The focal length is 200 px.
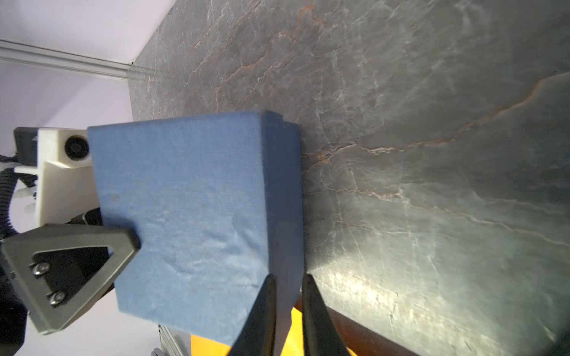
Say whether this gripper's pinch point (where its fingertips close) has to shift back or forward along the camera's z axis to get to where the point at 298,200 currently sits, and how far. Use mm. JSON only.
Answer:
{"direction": "forward", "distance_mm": 65}

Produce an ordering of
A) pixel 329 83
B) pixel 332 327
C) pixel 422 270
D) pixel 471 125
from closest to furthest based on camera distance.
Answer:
pixel 332 327
pixel 471 125
pixel 422 270
pixel 329 83

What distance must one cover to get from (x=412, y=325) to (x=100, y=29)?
2.115 feet

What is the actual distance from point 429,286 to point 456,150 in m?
0.074

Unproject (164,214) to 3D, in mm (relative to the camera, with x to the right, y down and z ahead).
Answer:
(-78, 25, 126)

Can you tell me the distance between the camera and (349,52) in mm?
130

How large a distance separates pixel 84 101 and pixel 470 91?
77.9 centimetres

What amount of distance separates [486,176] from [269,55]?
0.170m

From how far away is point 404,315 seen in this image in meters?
0.127

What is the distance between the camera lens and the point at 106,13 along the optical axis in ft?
1.178

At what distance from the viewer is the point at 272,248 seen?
4.38 inches

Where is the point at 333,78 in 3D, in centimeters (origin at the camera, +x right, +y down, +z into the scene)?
(3.1, -6.0, 13.9)

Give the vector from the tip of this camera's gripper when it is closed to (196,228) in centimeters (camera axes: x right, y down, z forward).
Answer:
(-5.4, -1.8, 2.6)

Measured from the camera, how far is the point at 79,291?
133 millimetres

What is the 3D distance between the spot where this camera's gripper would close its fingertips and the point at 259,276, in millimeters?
21

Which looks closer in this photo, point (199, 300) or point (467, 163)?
point (467, 163)

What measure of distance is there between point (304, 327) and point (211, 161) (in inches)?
3.36

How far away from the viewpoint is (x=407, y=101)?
11.1 centimetres

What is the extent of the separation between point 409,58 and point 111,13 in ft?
1.645

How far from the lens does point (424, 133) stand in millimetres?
108

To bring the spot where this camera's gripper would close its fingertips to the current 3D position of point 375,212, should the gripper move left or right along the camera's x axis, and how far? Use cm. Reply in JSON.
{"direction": "right", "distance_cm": 5.8}

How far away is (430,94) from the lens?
104 millimetres

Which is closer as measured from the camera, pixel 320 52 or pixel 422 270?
pixel 422 270

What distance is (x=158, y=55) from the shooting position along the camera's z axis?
1.211 ft

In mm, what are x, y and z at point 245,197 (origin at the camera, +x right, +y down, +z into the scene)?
(-23, 13, 107)

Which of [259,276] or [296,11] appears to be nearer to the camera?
[259,276]

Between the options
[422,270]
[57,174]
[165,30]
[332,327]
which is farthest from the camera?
[165,30]
